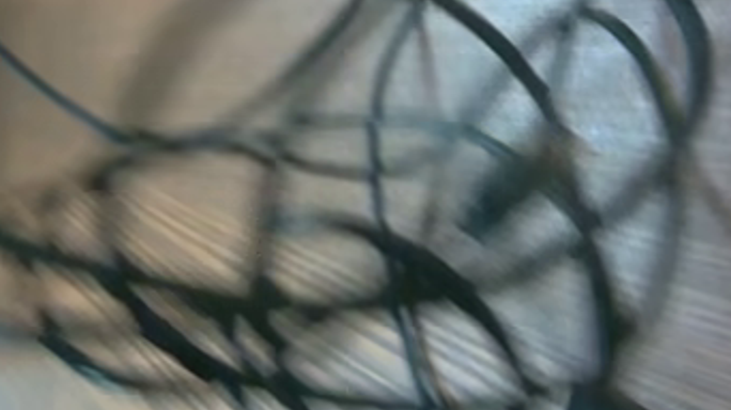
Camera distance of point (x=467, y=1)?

Approx. 24.0 centimeters.

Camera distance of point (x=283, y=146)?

Approx. 30.9 centimeters.

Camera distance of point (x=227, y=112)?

Approx. 34.2 centimeters.

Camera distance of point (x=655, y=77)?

Approx. 19.5 centimeters.

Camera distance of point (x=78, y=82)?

Approx. 48.8 centimeters.

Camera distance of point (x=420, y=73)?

Approx. 25.3 centimeters.

